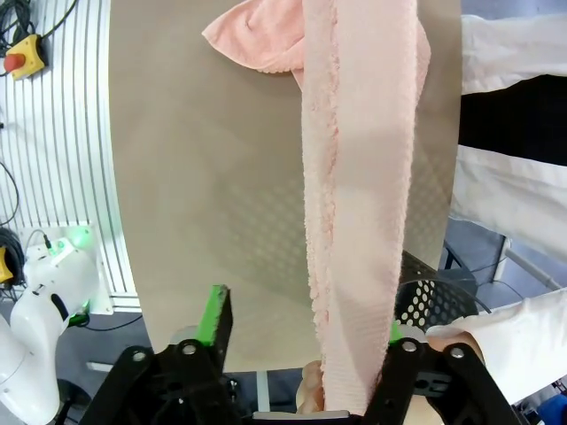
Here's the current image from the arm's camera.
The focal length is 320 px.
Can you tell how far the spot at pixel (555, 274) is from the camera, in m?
1.807m

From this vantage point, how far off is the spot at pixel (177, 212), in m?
0.507m

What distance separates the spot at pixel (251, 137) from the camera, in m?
0.478m

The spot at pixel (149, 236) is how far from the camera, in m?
0.514m

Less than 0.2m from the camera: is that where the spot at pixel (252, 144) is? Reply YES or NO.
NO

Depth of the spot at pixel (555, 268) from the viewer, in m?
1.786m

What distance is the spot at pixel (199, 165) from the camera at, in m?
0.484m

